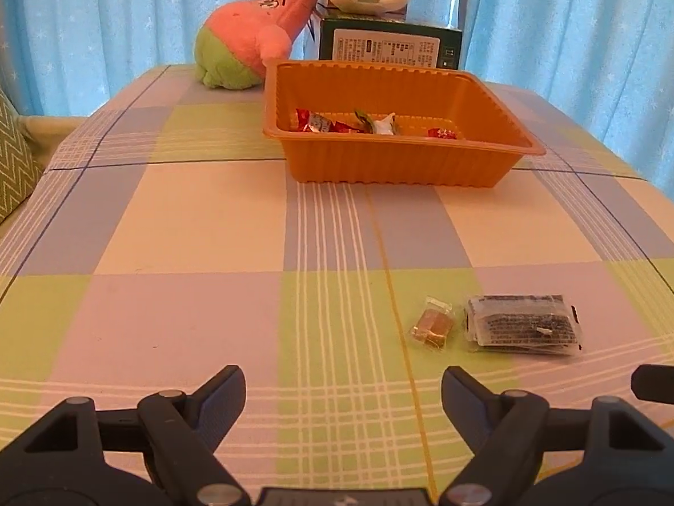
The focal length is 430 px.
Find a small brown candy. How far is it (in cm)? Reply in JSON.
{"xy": [433, 323], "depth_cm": 26.2}
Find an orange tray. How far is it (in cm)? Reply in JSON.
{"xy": [402, 168], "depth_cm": 39.1}
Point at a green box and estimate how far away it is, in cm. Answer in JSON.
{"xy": [389, 44], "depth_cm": 52.7}
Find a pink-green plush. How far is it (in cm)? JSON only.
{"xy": [253, 42], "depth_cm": 53.7}
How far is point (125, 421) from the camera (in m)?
0.083
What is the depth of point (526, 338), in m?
0.247
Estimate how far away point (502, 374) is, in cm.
25.0
